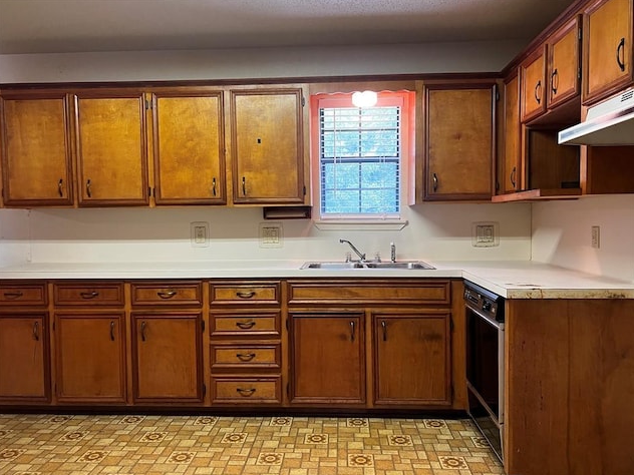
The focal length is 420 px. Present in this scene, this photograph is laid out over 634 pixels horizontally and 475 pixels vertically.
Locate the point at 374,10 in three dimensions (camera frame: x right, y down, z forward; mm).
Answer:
(334, -1317, 2417)

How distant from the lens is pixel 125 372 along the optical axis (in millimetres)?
2521

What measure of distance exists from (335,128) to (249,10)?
97cm

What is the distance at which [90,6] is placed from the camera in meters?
2.35

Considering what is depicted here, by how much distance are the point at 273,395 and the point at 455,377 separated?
3.53 feet

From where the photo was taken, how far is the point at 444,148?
264 cm

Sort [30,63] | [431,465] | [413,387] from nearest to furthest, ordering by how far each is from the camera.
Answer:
1. [431,465]
2. [413,387]
3. [30,63]

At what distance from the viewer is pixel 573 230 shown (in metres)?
2.40

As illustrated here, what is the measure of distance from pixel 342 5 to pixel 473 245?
5.85ft

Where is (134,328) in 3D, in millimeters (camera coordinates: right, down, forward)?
(-1094, 546, 2509)

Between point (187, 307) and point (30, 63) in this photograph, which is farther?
point (30, 63)

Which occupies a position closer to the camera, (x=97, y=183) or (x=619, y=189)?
(x=619, y=189)

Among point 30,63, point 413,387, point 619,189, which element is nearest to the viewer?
point 619,189

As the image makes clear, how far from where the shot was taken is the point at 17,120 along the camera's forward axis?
8.91ft

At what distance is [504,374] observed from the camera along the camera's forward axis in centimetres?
189

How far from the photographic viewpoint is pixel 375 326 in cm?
244

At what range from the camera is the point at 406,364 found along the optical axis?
8.00 ft

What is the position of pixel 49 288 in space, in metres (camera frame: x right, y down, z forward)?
(-1.62, 0.31, 2.53)

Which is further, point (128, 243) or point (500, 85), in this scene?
point (128, 243)

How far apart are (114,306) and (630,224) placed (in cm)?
277

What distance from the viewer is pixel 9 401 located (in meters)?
2.58

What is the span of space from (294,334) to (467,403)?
1076mm

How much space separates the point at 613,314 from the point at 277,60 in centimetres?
248
